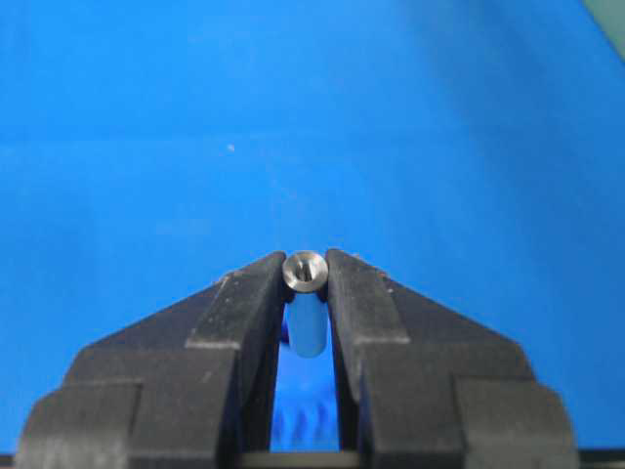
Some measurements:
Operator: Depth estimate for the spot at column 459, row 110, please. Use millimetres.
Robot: Depth: 375 mm.
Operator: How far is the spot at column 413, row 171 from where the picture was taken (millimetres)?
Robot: Somewhere near 348 mm.
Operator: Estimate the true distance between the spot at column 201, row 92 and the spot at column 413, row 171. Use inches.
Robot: Around 5.3 in.
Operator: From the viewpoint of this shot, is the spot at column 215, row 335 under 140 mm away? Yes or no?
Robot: Yes.
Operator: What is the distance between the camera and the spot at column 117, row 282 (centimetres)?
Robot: 30.2 cm, roughly.
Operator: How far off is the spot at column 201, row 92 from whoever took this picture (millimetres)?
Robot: The spot at column 201, row 92 sits about 378 mm away.
